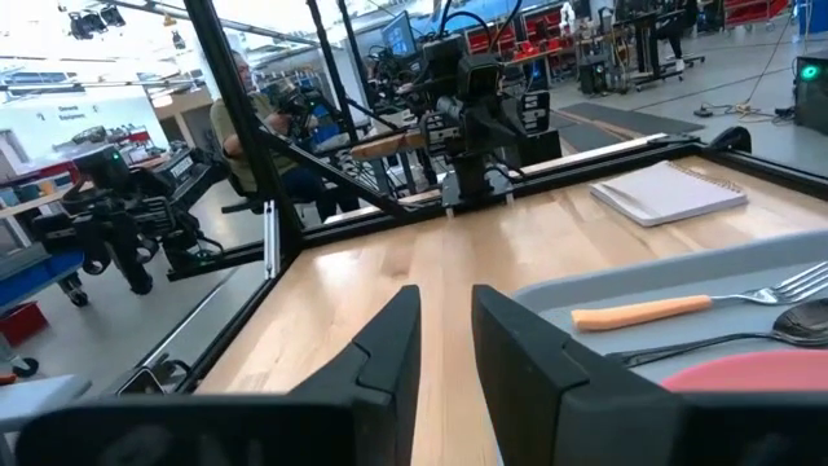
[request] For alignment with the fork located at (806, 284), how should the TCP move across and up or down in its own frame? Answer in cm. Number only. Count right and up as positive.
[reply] [30.7, -10.2]
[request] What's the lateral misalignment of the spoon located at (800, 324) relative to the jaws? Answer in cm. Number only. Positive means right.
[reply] 26.1
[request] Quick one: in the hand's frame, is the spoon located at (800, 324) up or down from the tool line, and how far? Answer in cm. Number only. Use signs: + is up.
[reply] -10.8
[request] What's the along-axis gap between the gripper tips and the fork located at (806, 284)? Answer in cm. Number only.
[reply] 20.4
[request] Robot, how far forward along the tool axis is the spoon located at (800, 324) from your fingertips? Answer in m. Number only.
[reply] 0.156
